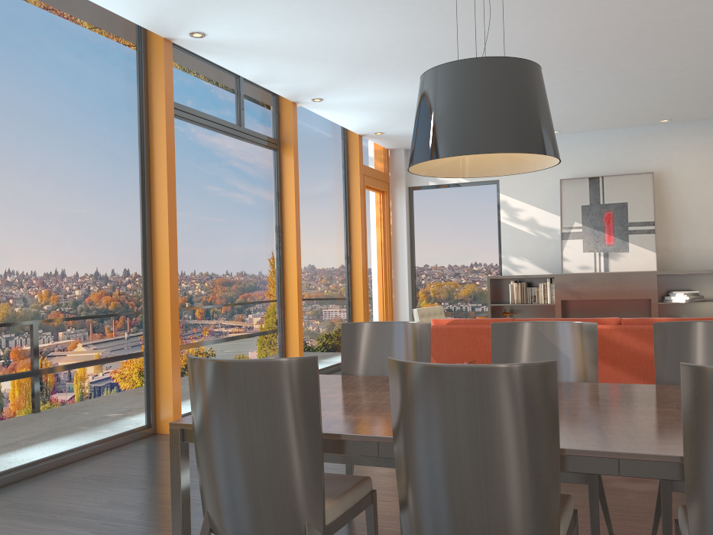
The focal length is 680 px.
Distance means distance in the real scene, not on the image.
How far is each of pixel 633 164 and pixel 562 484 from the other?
261 inches

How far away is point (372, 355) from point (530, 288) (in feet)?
20.4

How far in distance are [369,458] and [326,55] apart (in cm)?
404

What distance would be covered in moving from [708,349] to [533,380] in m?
1.60

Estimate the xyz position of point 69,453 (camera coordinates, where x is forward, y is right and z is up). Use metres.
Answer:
(4.60, -1.95, -1.26)

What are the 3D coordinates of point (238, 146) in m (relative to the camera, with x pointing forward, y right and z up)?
(6.75, -1.17, 1.21)

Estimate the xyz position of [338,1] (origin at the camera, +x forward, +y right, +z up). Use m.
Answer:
(4.78, -0.12, 1.88)

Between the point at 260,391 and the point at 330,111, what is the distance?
6.31 meters

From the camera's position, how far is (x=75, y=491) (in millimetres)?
3932

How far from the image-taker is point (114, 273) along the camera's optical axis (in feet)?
16.6

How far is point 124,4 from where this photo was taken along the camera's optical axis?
4724mm

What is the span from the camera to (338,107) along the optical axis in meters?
7.75

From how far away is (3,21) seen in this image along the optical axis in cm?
423

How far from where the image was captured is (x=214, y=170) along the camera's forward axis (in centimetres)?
634

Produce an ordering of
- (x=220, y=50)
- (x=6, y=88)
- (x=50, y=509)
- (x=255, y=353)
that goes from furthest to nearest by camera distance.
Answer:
(x=255, y=353)
(x=220, y=50)
(x=6, y=88)
(x=50, y=509)

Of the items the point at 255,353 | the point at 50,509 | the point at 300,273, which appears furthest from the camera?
the point at 300,273

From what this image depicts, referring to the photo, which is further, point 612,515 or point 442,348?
point 442,348

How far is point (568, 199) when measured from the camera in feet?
30.9

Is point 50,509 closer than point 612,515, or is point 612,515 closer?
point 612,515

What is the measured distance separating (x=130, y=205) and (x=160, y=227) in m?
0.28

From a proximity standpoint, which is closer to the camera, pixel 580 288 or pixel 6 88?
pixel 6 88

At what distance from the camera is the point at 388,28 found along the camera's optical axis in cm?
533

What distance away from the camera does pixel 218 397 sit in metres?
2.04
